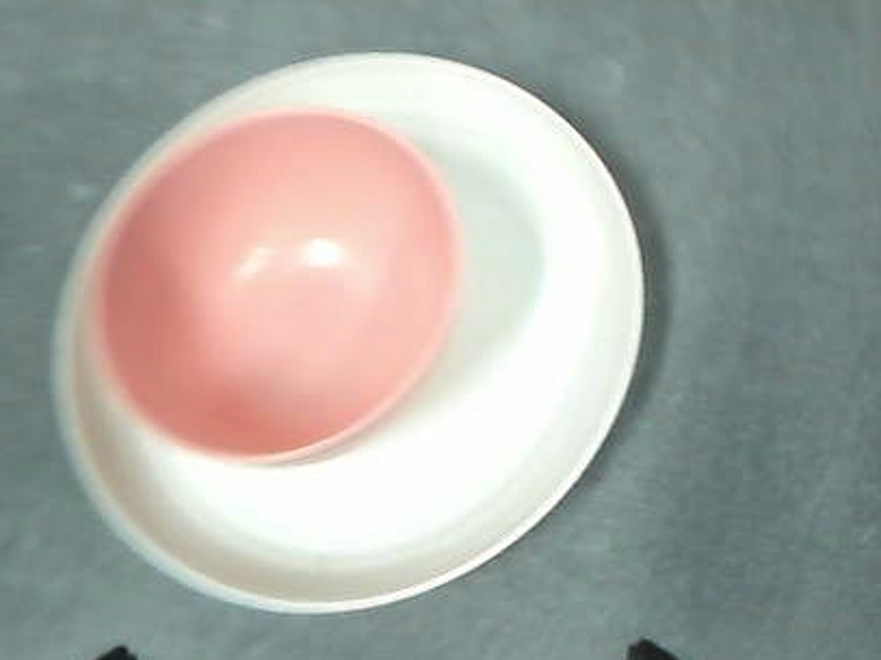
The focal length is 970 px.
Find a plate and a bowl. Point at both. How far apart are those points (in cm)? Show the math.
Plate: pixel (535, 381), depth ≈ 33.8 cm
Bowl: pixel (275, 284), depth ≈ 37.4 cm
Gap in the image plane ≈ 10.2 cm
Depth gap = 37.4 - 33.8 = 3.6 cm
Straight-line distance = √(gap in the image plane² + depth gap²) = √(10.2² + 3.6²) = 10.8 cm
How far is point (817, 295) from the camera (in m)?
0.328
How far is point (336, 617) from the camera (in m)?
0.333
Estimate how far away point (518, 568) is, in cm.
32.4
